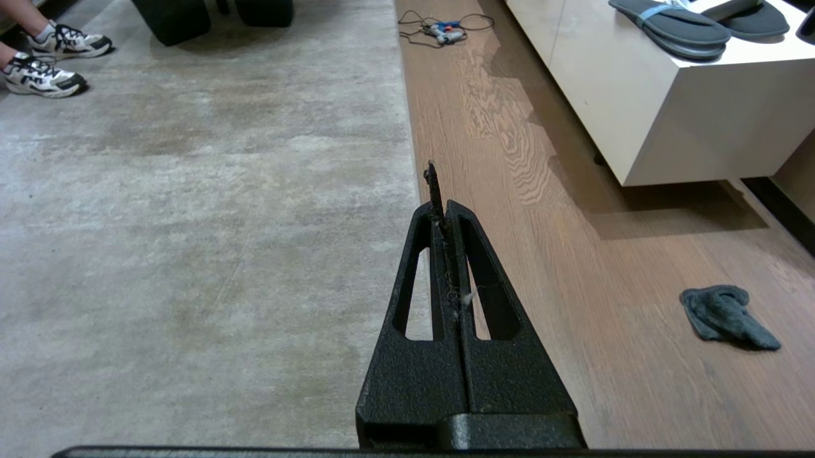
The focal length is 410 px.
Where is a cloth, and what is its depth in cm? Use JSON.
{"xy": [726, 317], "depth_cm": 78.2}
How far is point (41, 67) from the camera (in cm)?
140.9
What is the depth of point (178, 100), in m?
1.43
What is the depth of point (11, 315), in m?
0.88
